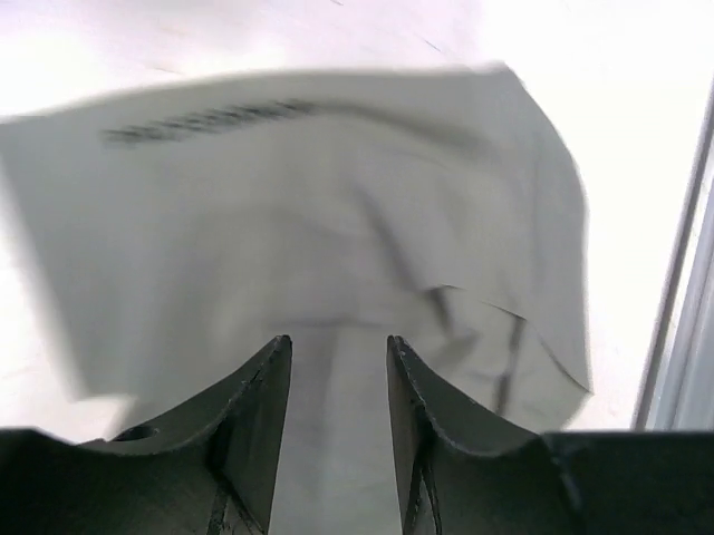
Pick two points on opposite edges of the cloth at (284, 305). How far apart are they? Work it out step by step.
Real size ≈ 24.9 cm
Edge pixels: (57, 312), (583, 296)
Apparent size = sqrt((583 - 57)^2 + (312 - 296)^2) = 526 px
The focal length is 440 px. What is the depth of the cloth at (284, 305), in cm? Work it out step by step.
Distance from the camera = focal length * real size / apparent size = 440 * 24.9 / 526 = 20.8 cm
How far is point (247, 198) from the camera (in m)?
0.193
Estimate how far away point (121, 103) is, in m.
0.181
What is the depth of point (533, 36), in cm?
21.4
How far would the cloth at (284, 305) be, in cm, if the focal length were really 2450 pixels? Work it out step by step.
Distance from the camera = focal length * real size / apparent size = 2450 * 24.9 / 526 = 116.0 cm
